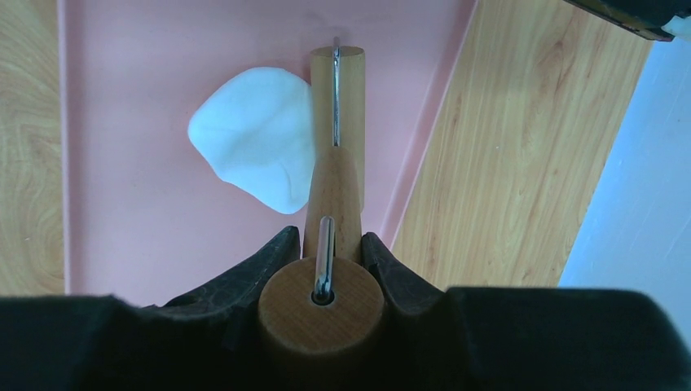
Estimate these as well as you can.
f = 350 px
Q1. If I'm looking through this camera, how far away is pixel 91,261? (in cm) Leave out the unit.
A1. 20.2

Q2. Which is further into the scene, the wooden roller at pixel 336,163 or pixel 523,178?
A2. pixel 523,178

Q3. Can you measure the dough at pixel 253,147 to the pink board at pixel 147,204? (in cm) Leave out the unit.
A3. 6.9

